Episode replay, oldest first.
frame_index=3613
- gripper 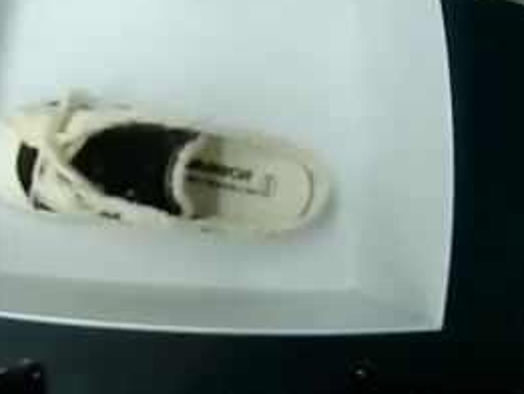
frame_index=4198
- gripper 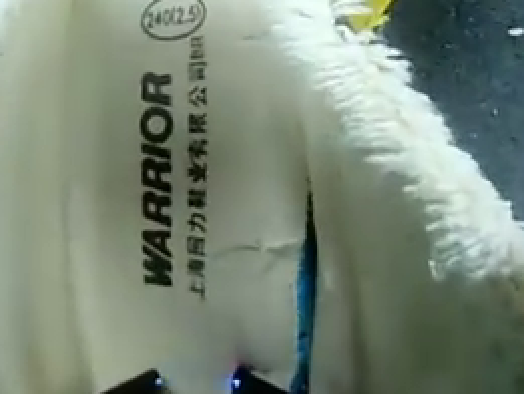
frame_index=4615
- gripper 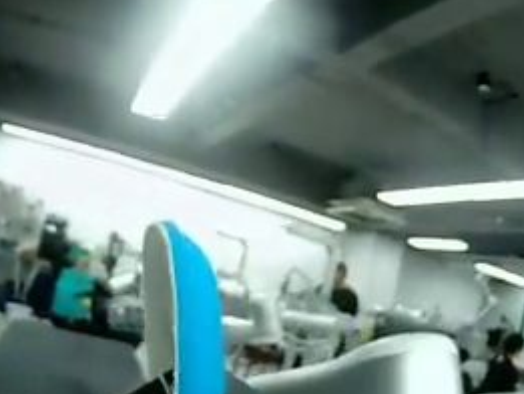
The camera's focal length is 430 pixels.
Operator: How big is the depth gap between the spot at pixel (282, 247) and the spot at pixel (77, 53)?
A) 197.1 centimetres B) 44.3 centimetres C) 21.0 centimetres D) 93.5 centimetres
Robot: A
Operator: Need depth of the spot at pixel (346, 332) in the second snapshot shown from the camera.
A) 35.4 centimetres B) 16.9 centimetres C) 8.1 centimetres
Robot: C
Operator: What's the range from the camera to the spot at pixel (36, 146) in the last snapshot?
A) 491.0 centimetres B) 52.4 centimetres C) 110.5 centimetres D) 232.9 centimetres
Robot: A
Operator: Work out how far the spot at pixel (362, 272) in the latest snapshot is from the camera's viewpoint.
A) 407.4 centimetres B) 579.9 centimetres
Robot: B
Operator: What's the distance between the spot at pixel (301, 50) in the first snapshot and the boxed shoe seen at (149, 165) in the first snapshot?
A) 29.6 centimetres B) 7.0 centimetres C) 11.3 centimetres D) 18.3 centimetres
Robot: D
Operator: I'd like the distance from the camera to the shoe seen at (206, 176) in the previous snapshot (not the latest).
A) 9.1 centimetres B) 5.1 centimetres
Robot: A
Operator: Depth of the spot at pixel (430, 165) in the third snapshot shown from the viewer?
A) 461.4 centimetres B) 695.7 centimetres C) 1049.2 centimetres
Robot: A
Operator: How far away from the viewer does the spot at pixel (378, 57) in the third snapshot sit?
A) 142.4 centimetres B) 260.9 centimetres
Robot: B
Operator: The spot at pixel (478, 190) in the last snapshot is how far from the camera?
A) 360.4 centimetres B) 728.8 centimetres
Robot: A
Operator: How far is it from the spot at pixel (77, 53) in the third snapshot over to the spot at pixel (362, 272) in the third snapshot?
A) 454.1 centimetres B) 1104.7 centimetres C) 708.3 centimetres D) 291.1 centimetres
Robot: A
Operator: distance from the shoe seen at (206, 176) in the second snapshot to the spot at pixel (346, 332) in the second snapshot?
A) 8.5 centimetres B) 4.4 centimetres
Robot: B
